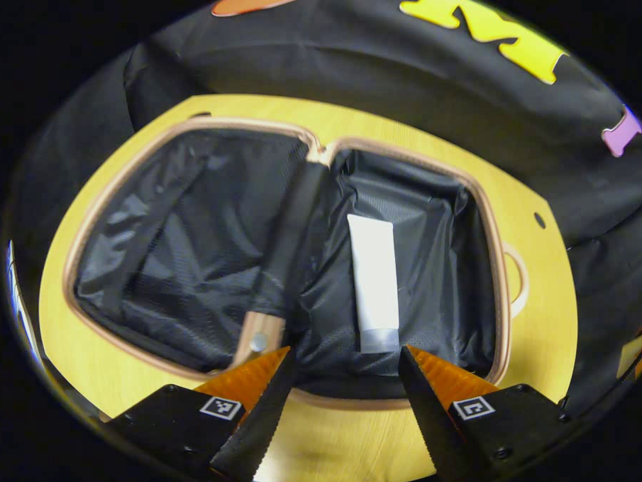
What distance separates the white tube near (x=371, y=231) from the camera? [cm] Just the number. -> 25.2
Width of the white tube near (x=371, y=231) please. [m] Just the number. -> 0.043
